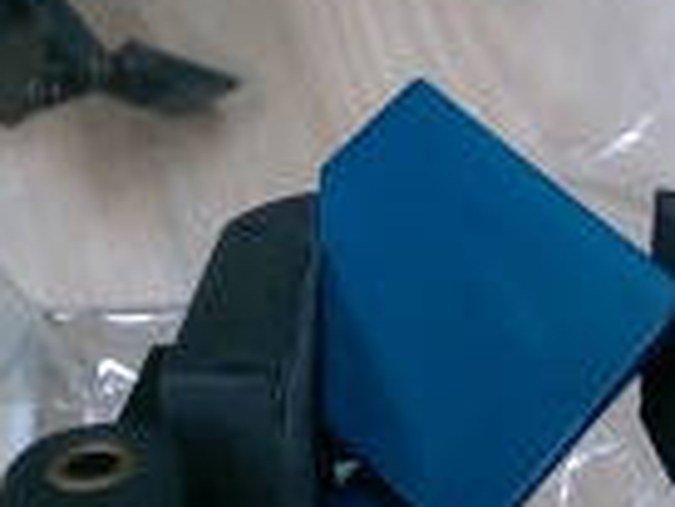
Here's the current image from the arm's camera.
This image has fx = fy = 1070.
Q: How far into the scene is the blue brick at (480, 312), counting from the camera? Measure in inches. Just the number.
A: 3.4
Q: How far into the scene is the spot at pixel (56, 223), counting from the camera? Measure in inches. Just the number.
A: 13.5
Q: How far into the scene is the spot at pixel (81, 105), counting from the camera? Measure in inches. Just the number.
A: 14.0
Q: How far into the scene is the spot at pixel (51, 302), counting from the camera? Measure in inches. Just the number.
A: 13.2
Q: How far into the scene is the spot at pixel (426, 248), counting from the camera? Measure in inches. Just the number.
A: 3.5
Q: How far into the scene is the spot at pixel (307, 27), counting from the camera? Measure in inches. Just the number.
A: 14.0
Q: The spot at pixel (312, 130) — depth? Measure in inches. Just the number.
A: 13.6
